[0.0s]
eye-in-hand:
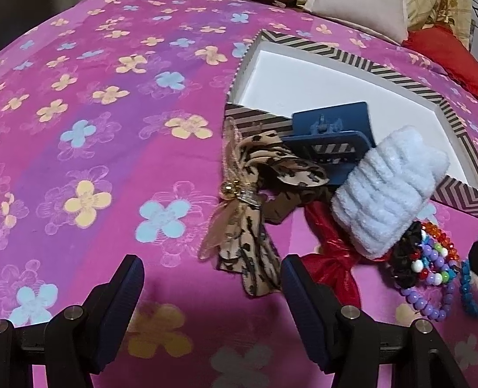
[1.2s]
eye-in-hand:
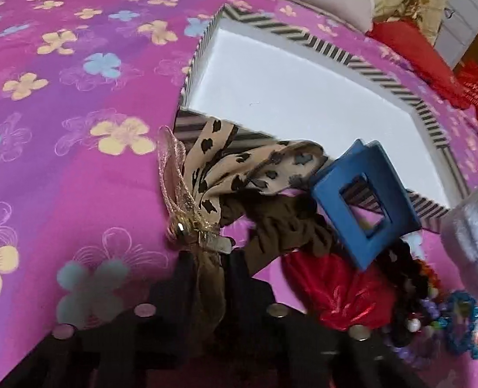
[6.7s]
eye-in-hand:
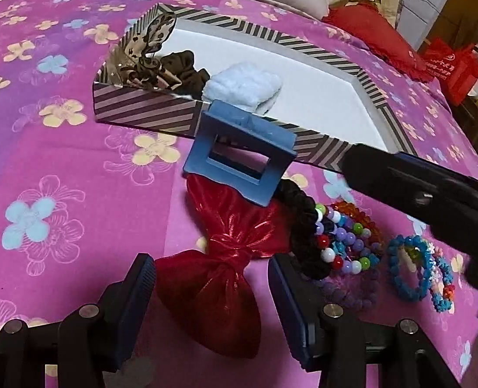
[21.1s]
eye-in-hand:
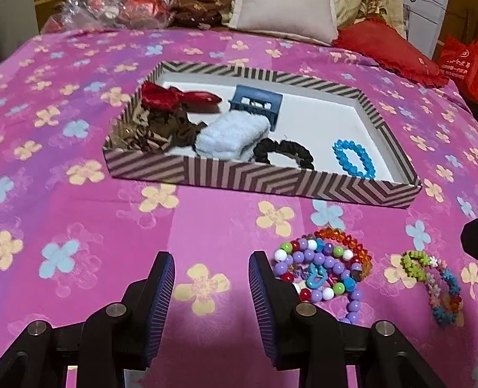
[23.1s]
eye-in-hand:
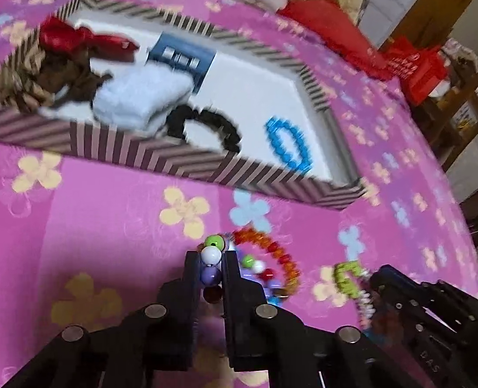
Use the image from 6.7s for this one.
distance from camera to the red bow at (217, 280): 13.5 cm
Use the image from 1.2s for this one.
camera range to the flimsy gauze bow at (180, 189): 12.6 cm
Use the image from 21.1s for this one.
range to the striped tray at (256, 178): 24.2 cm
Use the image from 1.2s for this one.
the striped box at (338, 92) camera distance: 29.5 cm
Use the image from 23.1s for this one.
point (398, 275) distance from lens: 20.5 cm
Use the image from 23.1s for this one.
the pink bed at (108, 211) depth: 15.6 cm
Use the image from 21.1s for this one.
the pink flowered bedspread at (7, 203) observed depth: 20.6 cm
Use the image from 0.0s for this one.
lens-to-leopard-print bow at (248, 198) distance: 18.2 cm
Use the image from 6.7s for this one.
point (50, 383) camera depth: 8.5 cm
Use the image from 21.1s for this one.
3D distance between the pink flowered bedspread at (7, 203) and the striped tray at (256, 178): 26.2 cm
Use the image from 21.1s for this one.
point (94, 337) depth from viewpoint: 6.2 cm
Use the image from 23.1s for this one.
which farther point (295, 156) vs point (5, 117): Point (295, 156)
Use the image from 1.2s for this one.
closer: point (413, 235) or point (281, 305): Point (281, 305)
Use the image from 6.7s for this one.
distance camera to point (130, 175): 17.3 cm
